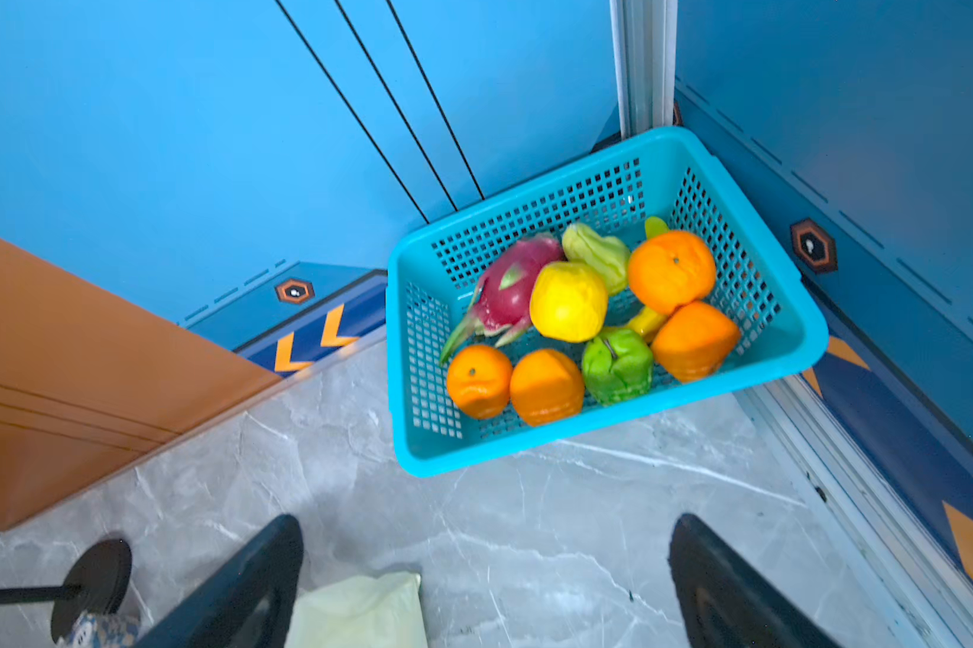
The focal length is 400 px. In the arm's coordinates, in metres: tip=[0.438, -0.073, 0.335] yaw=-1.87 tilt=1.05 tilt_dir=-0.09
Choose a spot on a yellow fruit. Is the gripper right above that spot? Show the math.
Yellow fruit: at (570, 292)
Spot straight below the gripper: (608, 555)
Offset right in the image ≈ 0.009 m, after correcting for the viewing angle (in raw pixels, the point is left of the landing spot)
Offset up in the image ≈ 0.192 m
Image right, in the arm's axes = (cos(yaw), sin(yaw)) = (cos(-1.87), sin(-1.87)) = (-0.295, -0.956)
Image up, in the arm's axes = (-sin(yaw), cos(yaw)) = (0.956, -0.295)
Move = offset right · image right + offset up · image up = 0.009 · (-0.295, -0.956) + 0.192 · (0.956, -0.295) = (0.181, -0.065) m
New position = tip + move = (0.438, -0.073) + (0.181, -0.065) = (0.619, -0.138) m
Length of the move = √(0.181² + (-0.065)²) = 0.192 m
Lined up (within 0.02 m)? 0.192 ≥ 0.02, so no
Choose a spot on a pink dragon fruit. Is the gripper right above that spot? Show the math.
Pink dragon fruit: at (499, 305)
Spot straight below the gripper: (608, 555)
Offset right in the image ≈ -0.071 m
Offset up in the image ≈ 0.220 m
Image right, in the arm's axes = (cos(yaw), sin(yaw)) = (cos(-1.87), sin(-1.87)) = (-0.295, -0.956)
Image up, in the arm's axes = (-sin(yaw), cos(yaw)) = (0.956, -0.295)
Move = offset right · image right + offset up · image up = -0.071 · (-0.295, -0.956) + 0.220 · (0.956, -0.295) = (0.231, 0.003) m
New position = tip + move = (0.438, -0.073) + (0.231, 0.003) = (0.669, -0.070) m
Length of the move = √(0.231² + 0.003²) = 0.231 m
Lined up (within 0.02 m)? 0.231 ≥ 0.02, so no
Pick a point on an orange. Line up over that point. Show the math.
Orange: at (480, 371)
Spot straight below the gripper: (608, 555)
Offset right in the image ≈ -0.100 m
Offset up in the image ≈ 0.159 m
Image right, in the arm's axes = (cos(yaw), sin(yaw)) = (cos(-1.87), sin(-1.87)) = (-0.295, -0.956)
Image up, in the arm's axes = (-sin(yaw), cos(yaw)) = (0.956, -0.295)
Move = offset right · image right + offset up · image up = -0.100 · (-0.295, -0.956) + 0.159 · (0.956, -0.295) = (0.182, 0.049) m
New position = tip + move = (0.438, -0.073) + (0.182, 0.049) = (0.620, -0.024) m
Length of the move = √(0.182² + 0.049²) = 0.188 m
Lined up before the move (within 0.02 m)? 0.188 ≥ 0.02, so no
